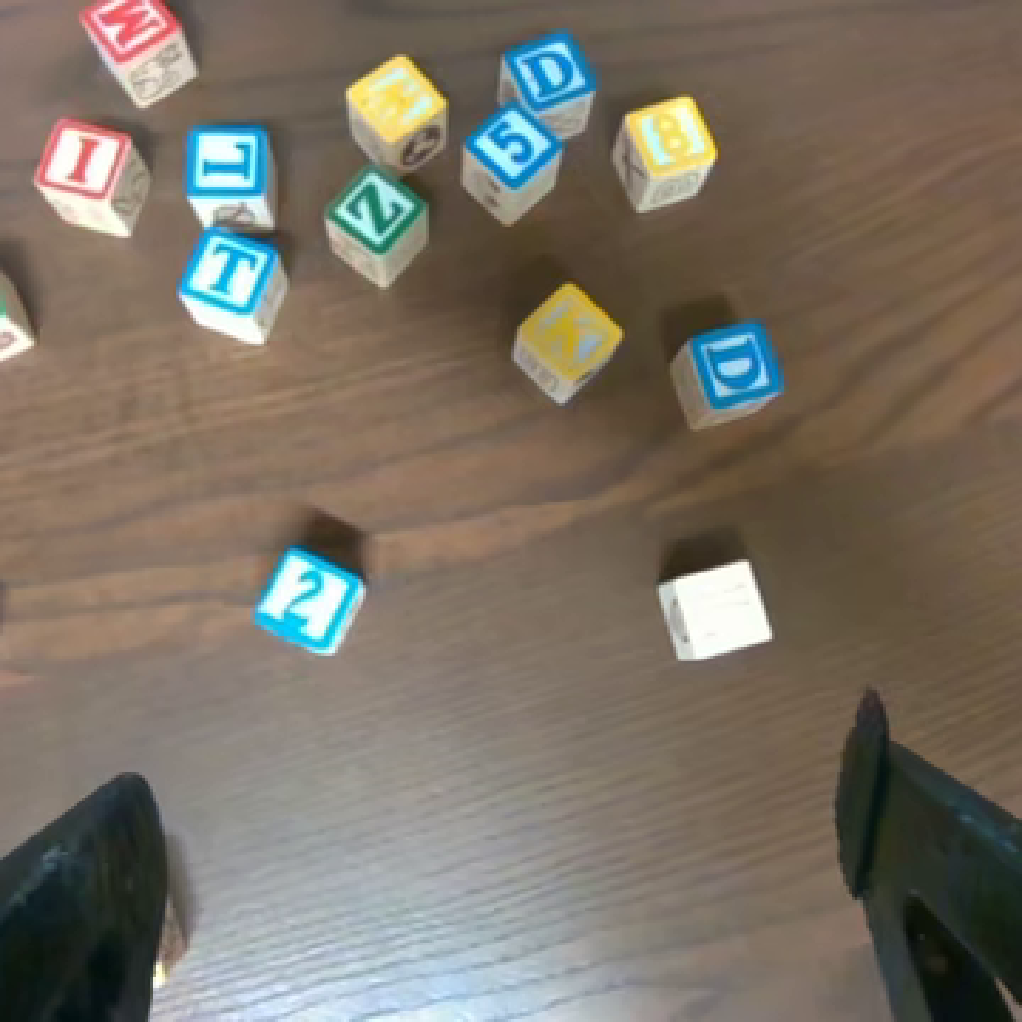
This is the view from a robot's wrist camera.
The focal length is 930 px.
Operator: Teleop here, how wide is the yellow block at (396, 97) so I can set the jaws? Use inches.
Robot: 1.1 in.
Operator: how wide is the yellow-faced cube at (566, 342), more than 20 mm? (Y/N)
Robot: Y.
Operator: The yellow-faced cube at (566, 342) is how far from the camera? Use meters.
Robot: 0.351 m.
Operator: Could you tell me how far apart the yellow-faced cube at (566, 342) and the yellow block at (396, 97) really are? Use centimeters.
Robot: 12.1 cm.
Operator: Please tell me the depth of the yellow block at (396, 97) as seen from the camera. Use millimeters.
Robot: 366 mm.
